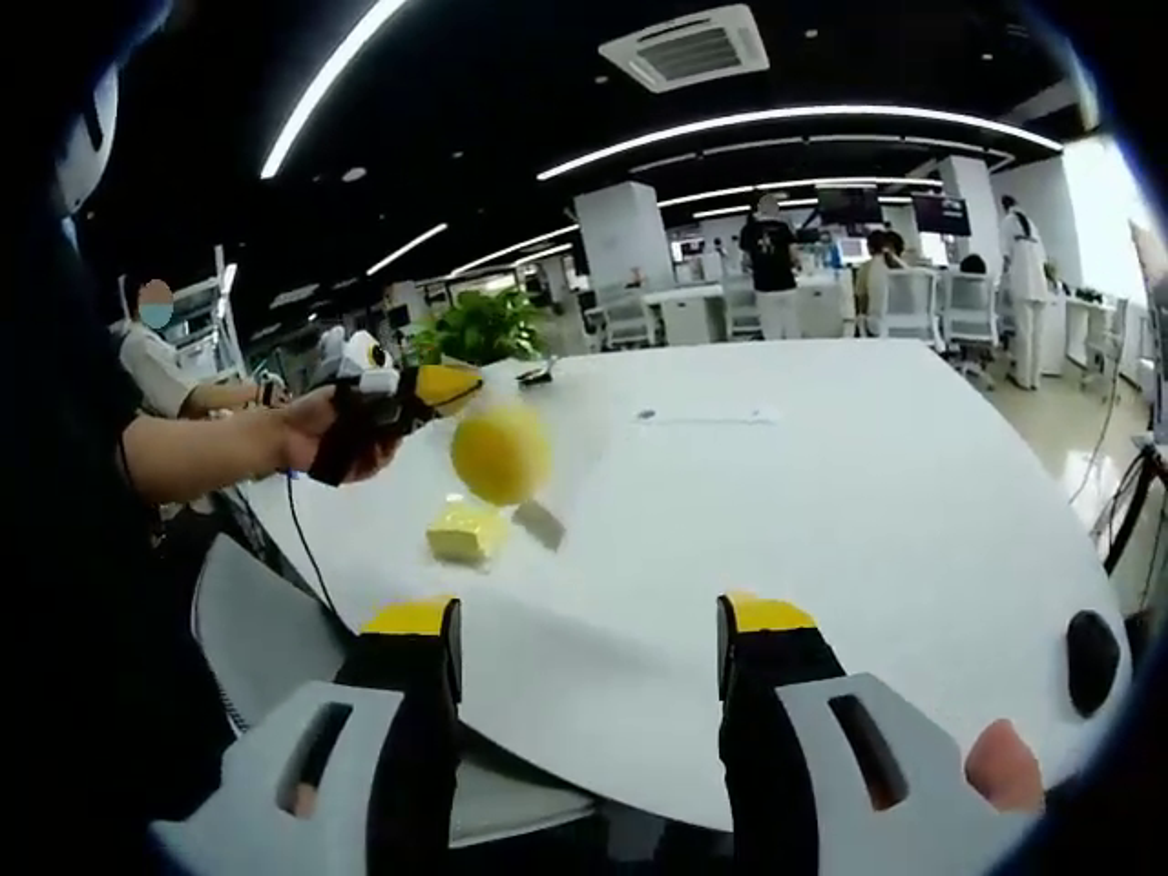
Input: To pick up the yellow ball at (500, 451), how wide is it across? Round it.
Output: approx. 7 centimetres
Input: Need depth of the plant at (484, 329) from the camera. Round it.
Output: approx. 89 centimetres
